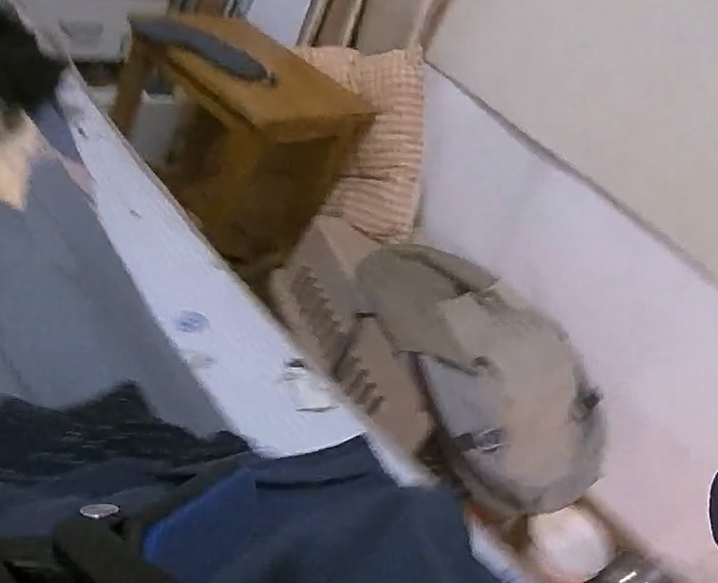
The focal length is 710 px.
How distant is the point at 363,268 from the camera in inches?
40.64

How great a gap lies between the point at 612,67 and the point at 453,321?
0.466m

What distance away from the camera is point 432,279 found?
1044mm

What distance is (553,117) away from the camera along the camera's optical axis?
42.88 inches

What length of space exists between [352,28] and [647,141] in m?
0.527

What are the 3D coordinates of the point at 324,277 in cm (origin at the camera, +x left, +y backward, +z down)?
(5.2, -105.9, -2.0)

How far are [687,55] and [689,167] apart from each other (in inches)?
6.80

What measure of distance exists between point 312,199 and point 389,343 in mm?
271

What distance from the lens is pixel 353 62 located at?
107.7 centimetres

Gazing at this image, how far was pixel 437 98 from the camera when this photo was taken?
3.897ft

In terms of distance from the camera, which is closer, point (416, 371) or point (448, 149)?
point (416, 371)

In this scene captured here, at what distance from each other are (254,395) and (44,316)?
0.503 ft

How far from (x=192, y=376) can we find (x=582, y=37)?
857mm

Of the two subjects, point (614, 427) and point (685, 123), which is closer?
point (685, 123)

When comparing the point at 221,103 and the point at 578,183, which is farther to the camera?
the point at 578,183

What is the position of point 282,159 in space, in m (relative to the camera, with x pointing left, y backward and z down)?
(0.115, -1.026, -0.191)

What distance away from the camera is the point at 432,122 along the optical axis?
120.4cm

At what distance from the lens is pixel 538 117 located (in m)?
1.105

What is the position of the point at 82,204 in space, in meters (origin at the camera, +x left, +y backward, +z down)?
(0.232, -0.555, -0.071)

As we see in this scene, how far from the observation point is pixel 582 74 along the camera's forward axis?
3.419 feet

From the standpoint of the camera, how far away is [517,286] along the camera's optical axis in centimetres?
117.5
